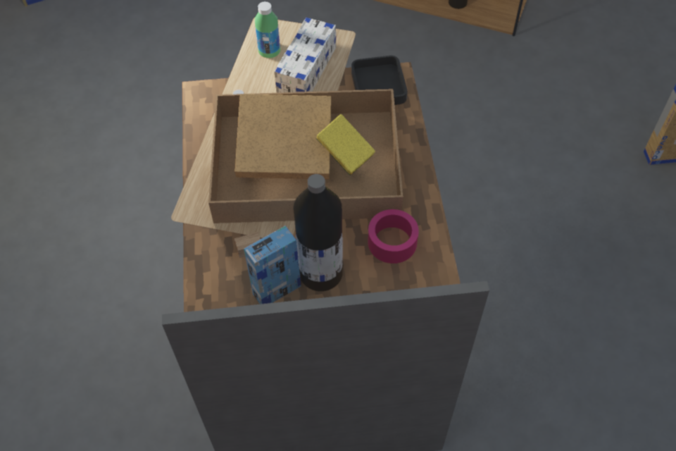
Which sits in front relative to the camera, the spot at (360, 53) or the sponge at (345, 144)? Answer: The sponge at (345, 144).
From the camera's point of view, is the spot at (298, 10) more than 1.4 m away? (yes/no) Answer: Yes.
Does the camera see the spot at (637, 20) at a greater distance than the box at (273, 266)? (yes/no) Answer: Yes.
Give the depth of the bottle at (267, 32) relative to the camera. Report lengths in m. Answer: About 1.9 m.
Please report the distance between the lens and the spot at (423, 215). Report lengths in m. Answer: About 1.7 m.
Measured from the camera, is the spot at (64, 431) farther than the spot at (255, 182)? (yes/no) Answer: Yes.
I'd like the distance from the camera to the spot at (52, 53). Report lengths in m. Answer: About 3.0 m.
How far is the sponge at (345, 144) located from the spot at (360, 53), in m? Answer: About 1.4 m.
